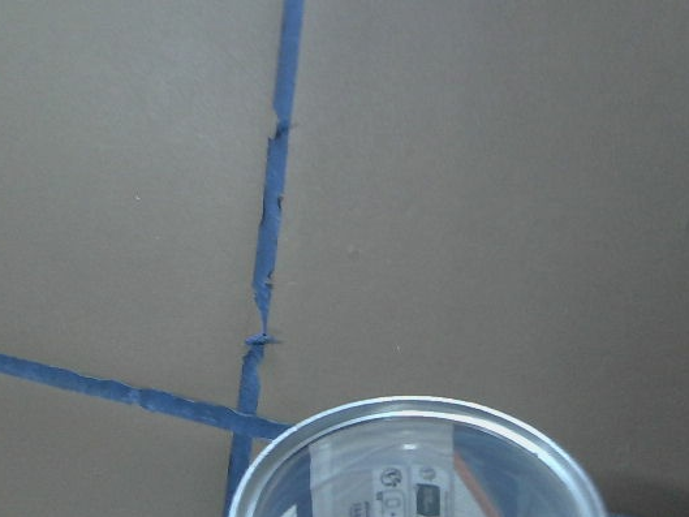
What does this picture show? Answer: A round, shiny object with a silvery rim is at the bottom of the view, in front of a plain grey-brown surface crossed by worn blue lines.
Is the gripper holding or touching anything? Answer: No gripper fingers can be seen, so it's not clear whether anything is being held or touched.
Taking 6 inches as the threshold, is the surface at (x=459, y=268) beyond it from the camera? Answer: Yes
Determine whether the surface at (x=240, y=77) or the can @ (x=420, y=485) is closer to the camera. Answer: can @ (x=420, y=485)
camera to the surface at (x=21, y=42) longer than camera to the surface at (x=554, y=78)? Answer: Yes
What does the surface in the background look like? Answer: It is a flat, plain grey-brown surface with worn blue lines, which look like tape, crossing it.
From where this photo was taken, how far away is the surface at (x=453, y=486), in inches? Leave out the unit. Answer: 6.1
